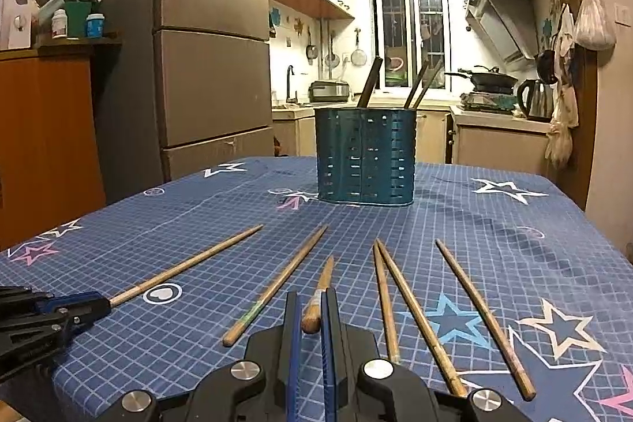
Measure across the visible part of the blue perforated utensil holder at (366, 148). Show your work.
True size ≈ 14.2 cm
Opposite edges: (317, 155), (414, 157)
Size in the image = sqrt((414 - 317)^2 + (157 - 155)^2) = 97 px
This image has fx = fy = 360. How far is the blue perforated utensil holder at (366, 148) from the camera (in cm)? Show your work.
Depth = focal length * true size / size in the image = 360 * 14.2 / 97 = 52.7 cm
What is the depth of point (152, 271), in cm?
33.3
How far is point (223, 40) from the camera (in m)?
1.056
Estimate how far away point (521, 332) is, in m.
0.212
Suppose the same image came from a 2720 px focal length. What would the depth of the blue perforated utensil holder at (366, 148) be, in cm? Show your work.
Depth = focal length * true size / size in the image = 2720 * 14.2 / 97 = 398.2 cm
